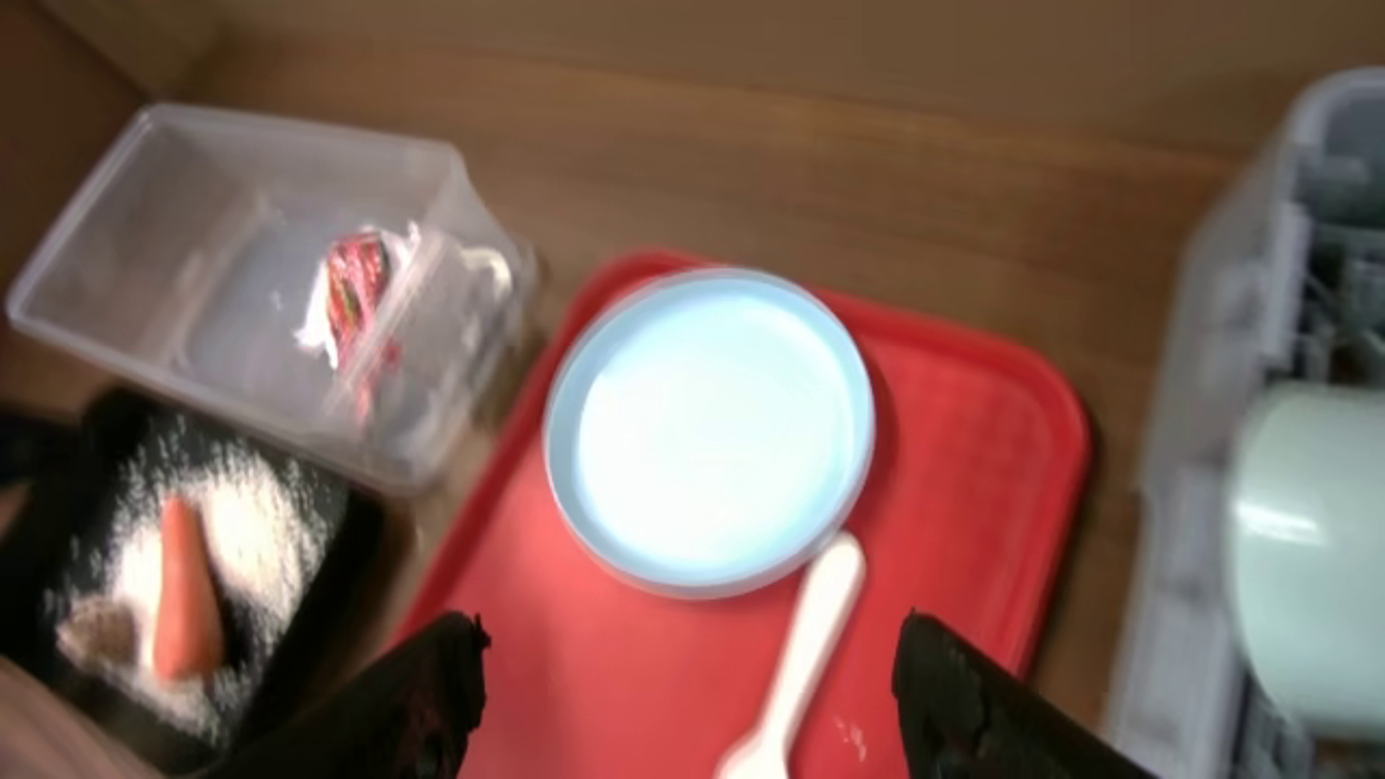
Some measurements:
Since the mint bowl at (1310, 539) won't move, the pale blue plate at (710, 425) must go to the right in the image to meet it.
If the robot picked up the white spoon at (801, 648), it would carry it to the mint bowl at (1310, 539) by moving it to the right in the frame.
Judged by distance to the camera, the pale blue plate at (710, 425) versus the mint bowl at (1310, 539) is farther.
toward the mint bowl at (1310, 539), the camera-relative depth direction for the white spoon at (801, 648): closer
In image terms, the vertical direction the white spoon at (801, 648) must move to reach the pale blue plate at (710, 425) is up.
